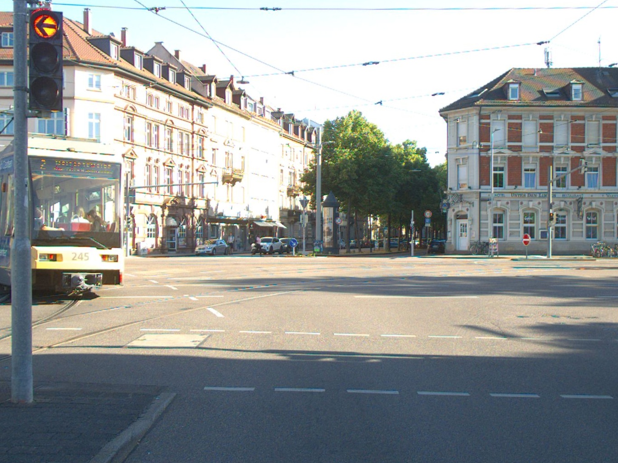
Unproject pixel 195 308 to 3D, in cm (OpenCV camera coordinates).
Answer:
(-210, 137, 1364)

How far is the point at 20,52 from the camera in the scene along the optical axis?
609cm

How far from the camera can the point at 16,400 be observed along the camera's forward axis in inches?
243

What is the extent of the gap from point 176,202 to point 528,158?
32.2 metres

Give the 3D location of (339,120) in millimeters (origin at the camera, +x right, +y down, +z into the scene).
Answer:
(2837, -10049, 69354)

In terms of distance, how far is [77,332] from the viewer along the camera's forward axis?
10.4 meters

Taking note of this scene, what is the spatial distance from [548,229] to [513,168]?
22.6ft

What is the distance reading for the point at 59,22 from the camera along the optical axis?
6.15 m

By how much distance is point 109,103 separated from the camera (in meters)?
58.9

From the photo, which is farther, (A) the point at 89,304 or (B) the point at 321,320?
(A) the point at 89,304

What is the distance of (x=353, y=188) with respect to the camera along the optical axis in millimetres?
69159

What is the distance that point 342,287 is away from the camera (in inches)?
749

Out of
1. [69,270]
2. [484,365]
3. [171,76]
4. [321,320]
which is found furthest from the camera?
[171,76]

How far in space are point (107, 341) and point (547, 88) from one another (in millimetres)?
55554

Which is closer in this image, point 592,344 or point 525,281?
point 592,344

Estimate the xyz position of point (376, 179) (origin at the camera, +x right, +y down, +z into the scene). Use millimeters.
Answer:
(6374, -4681, 69007)

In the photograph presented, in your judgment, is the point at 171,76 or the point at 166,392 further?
the point at 171,76

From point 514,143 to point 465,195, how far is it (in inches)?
211

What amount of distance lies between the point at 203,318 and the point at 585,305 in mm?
8100

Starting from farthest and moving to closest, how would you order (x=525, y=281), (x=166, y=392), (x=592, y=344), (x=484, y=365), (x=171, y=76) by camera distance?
(x=171, y=76), (x=525, y=281), (x=592, y=344), (x=484, y=365), (x=166, y=392)

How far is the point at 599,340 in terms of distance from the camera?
34.9ft

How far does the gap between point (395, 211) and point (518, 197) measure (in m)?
23.0

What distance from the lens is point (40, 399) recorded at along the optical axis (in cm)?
630
